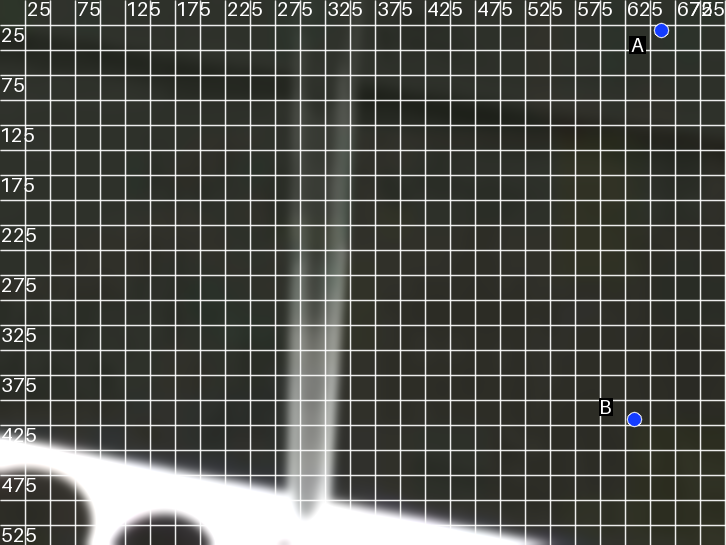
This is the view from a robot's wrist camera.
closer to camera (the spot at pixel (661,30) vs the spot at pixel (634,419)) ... the spot at pixel (634,419)
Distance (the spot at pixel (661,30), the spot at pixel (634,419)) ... 197 millimeters
